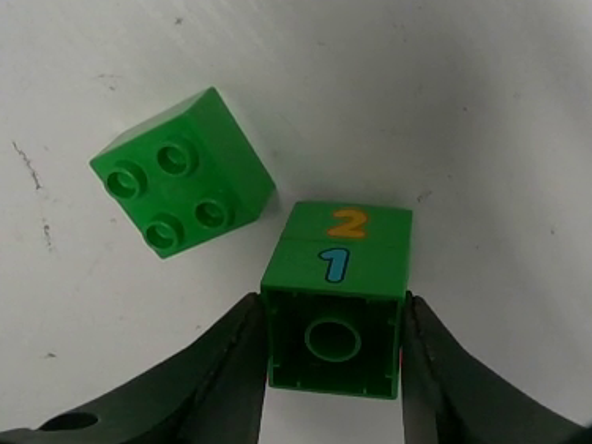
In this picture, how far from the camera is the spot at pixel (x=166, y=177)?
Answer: 155 mm
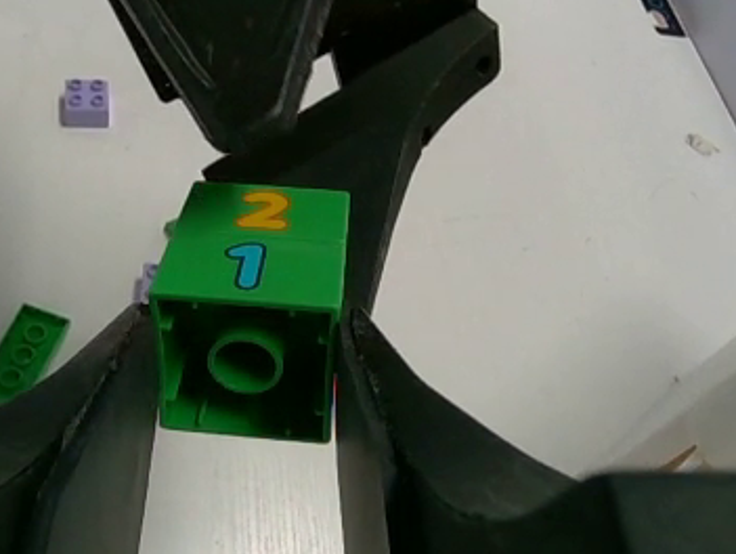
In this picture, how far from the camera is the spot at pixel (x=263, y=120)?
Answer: 137 mm
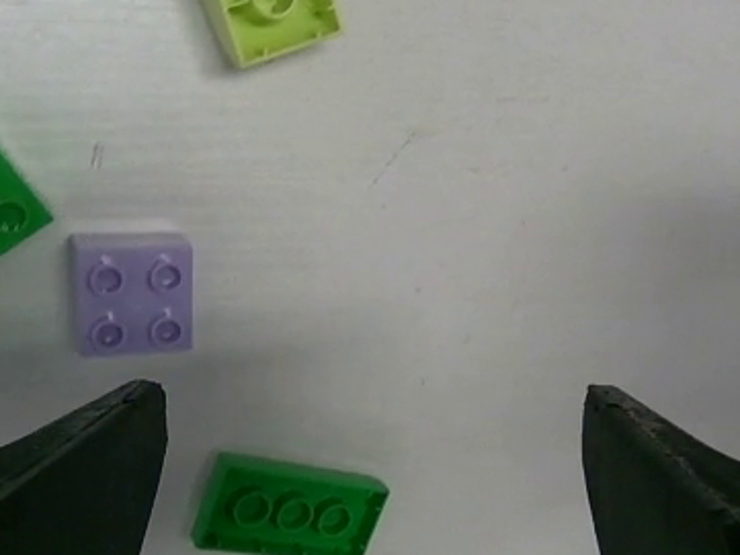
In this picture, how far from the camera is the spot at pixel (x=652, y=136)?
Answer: 309 mm
